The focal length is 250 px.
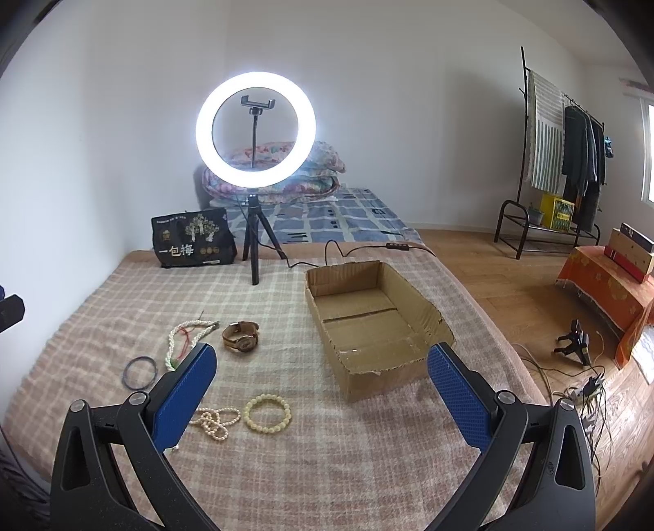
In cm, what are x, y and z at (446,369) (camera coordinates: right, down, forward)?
(5.0, 3.9, 8.6)

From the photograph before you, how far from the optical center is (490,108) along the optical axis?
135.2 cm

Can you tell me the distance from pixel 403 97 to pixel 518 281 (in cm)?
143.0

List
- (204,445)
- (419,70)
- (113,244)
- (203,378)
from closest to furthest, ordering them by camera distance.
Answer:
(203,378)
(204,445)
(113,244)
(419,70)

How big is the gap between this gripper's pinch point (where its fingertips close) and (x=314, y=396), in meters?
0.218

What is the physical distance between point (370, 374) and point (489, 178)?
2.133m

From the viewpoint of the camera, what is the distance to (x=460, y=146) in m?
1.547

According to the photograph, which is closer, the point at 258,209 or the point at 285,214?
the point at 258,209

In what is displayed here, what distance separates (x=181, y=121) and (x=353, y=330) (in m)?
1.207

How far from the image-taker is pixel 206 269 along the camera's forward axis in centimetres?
61.0

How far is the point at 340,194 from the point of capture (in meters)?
1.507

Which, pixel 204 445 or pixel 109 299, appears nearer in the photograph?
pixel 204 445

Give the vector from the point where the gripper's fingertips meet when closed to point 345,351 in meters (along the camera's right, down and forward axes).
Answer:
(0.034, 0.085, 0.240)

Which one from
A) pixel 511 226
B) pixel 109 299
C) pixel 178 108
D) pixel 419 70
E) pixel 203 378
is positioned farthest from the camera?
pixel 511 226

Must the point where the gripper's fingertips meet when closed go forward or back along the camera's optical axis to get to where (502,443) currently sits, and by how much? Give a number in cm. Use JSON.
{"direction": "back", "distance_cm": 8.7}

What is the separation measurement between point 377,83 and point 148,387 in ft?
6.295

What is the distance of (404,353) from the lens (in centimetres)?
35.8

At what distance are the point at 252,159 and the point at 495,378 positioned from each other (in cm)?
61.7

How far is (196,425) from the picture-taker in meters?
0.248

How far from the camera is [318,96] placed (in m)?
1.399

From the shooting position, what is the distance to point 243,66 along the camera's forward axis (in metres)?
1.247

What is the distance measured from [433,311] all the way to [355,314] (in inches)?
5.59

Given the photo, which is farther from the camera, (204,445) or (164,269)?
(164,269)

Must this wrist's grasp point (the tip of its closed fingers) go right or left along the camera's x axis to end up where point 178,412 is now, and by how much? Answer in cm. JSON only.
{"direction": "left", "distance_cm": 5.1}

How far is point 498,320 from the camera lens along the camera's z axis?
0.896 meters

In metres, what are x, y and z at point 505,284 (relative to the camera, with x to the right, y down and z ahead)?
(1.033, 0.077, 1.147)

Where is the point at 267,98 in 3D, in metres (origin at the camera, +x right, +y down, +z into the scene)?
(-0.116, -0.366, 0.431)
